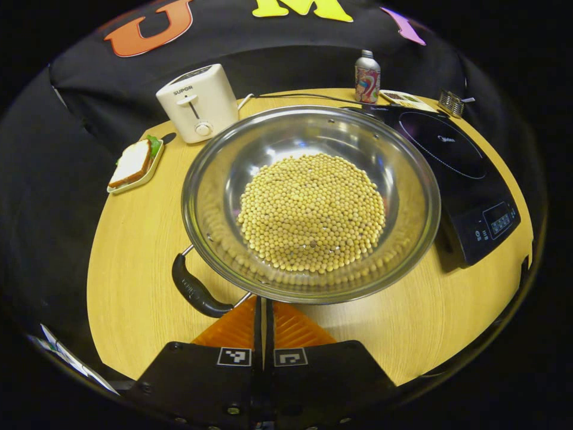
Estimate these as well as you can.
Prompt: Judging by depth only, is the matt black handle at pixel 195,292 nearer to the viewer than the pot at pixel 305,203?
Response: yes

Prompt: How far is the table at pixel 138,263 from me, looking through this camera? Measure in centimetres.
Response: Maybe 20.9 centimetres.

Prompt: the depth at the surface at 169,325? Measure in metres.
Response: About 0.161 metres.

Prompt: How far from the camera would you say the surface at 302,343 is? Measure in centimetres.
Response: Maybe 7.7 centimetres.

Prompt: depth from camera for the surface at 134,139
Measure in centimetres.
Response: Somewhere near 49.2 centimetres.

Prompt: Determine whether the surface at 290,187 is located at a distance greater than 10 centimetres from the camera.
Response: yes

